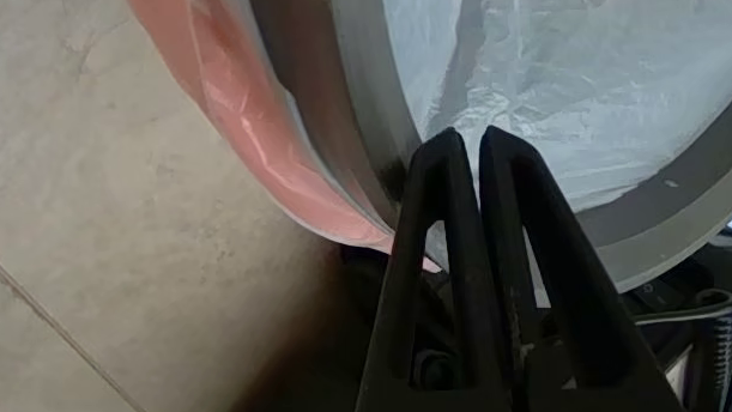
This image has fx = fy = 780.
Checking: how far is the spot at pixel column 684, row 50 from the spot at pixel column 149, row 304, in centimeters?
About 37.1 centimeters apart.
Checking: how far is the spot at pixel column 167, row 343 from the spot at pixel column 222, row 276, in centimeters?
About 5.6 centimeters apart.
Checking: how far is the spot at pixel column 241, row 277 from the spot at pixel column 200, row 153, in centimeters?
About 10.8 centimeters apart.
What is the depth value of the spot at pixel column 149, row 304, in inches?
I'd say 19.4 inches.
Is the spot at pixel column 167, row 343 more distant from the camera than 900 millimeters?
nope
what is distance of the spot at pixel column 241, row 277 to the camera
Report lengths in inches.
Estimated at 21.0 inches.
